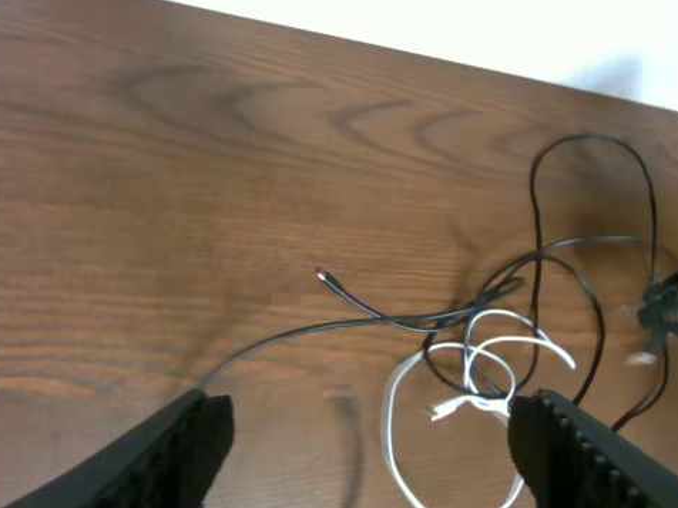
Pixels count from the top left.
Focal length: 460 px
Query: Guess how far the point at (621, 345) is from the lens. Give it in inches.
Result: Approx. 20.6 in
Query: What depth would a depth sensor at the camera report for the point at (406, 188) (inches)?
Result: Approx. 18.9 in
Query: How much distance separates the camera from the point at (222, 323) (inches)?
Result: Approx. 15.2 in
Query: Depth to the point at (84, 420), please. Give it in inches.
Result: Approx. 13.4 in
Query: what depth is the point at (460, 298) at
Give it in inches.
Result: Approx. 18.4 in
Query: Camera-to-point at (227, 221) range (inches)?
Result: Approx. 16.2 in
